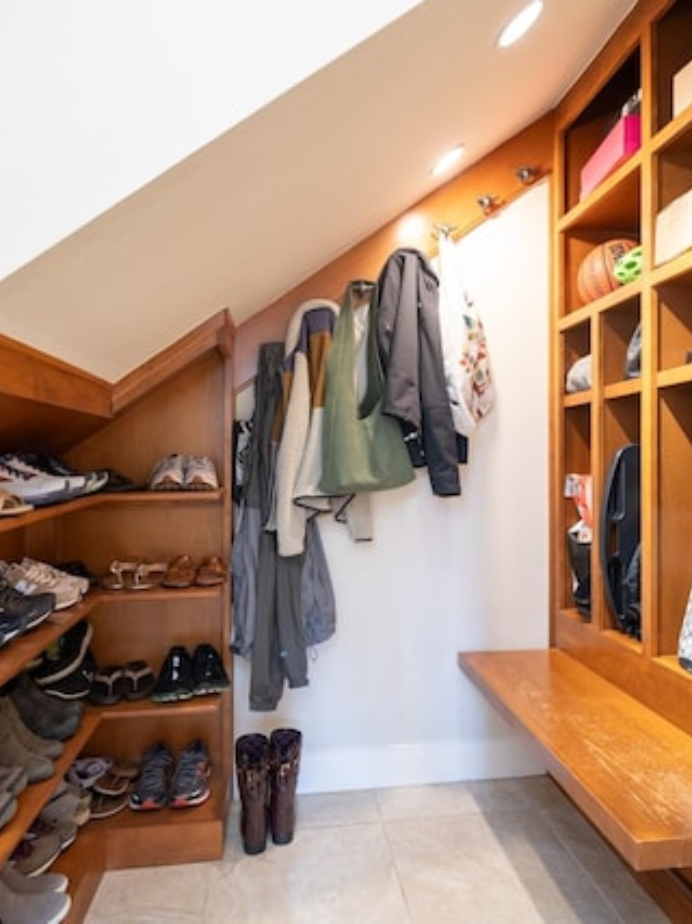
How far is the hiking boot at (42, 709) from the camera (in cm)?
162.7
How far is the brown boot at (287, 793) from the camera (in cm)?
183.0
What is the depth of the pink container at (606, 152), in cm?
171.9
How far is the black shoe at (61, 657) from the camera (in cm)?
180.0
